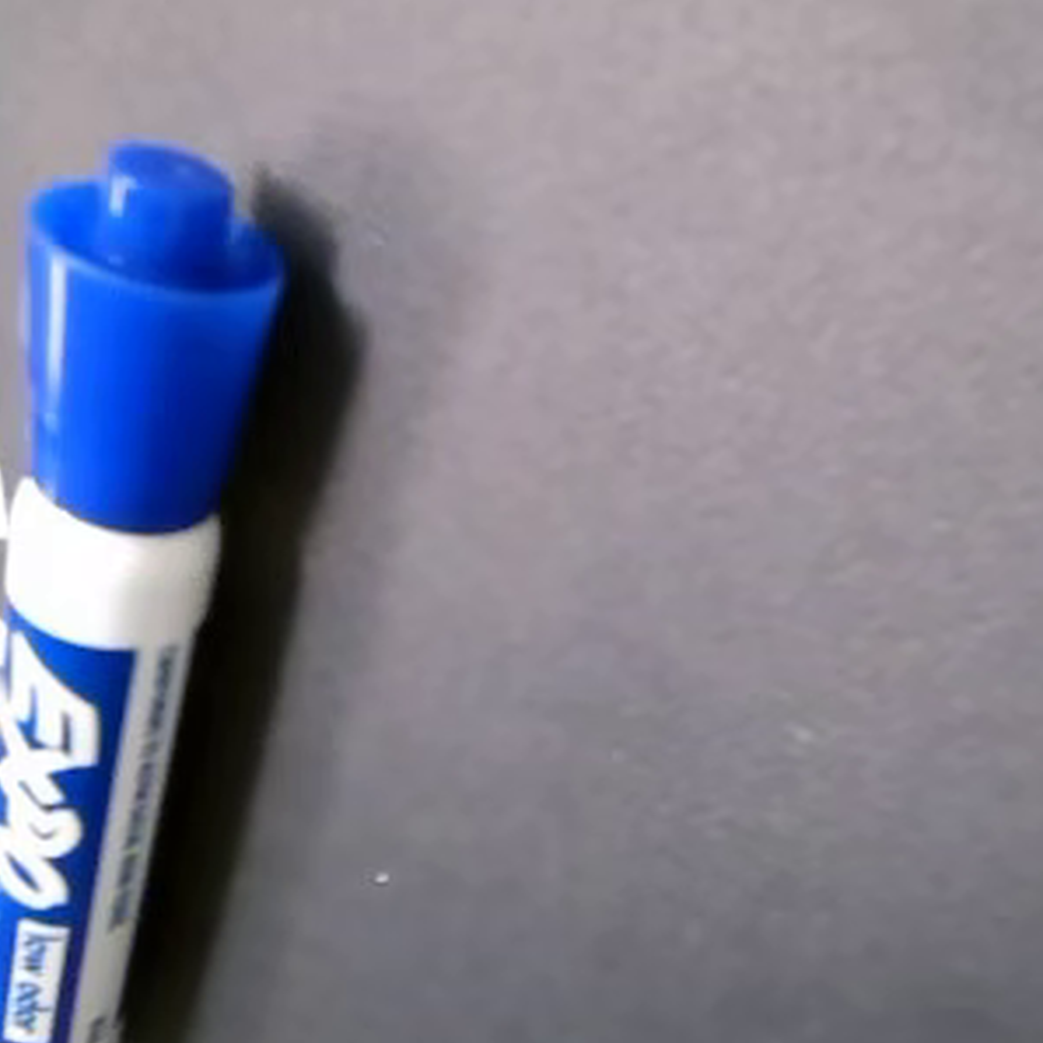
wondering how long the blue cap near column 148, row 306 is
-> 3 cm
